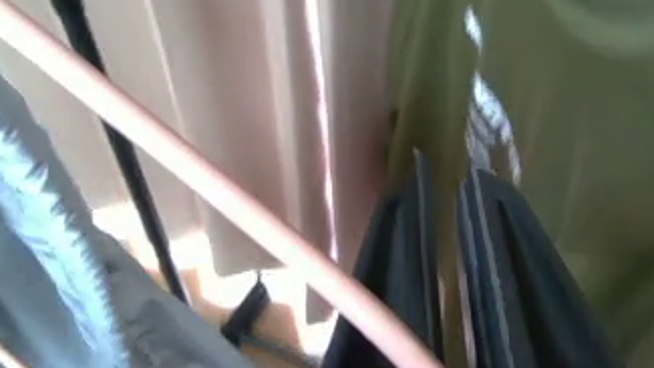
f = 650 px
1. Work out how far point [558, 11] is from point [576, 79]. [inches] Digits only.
1.5
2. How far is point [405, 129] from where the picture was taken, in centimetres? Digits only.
63.6
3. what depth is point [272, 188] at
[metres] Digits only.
0.997
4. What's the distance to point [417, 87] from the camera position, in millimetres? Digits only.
603
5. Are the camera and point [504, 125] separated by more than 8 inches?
Yes
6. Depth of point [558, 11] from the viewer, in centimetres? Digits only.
32.2
